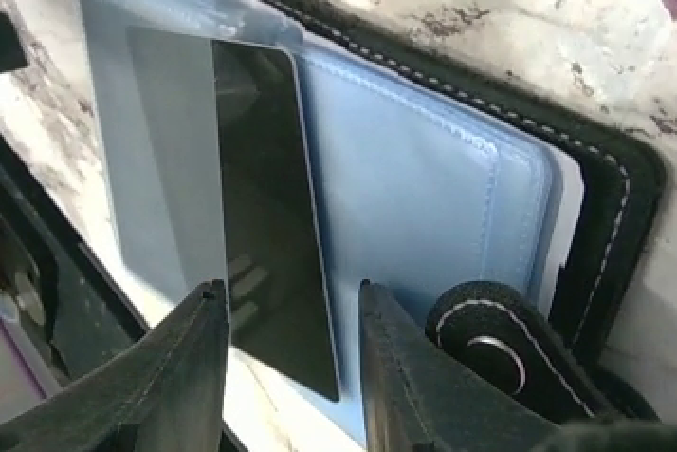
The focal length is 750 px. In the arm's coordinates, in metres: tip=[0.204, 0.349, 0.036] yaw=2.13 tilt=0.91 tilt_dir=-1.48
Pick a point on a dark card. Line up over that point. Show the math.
Dark card: pixel (277, 217)
Going straight down, the gripper lands at: (326, 282)
Offset right in the image ≈ -0.013 m
Offset up in the image ≈ 0.010 m
Image right, in the arm's axes = (cos(yaw), sin(yaw)) = (cos(2.13), sin(2.13)) = (-0.531, 0.848)
Image up, in the arm's axes = (-sin(yaw), cos(yaw)) = (-0.848, -0.531)
Move = offset right × image right + offset up × image up = -0.013 × (-0.531, 0.848) + 0.010 × (-0.848, -0.531) = (-0.002, -0.016) m
New position = tip + move = (0.204, 0.349) + (-0.002, -0.016) = (0.202, 0.333) m
Length of the move = √((-0.002)² + (-0.016)²) = 0.016 m
Lined up to begin with (within 0.02 m)? 0.016 < 0.02, so yes
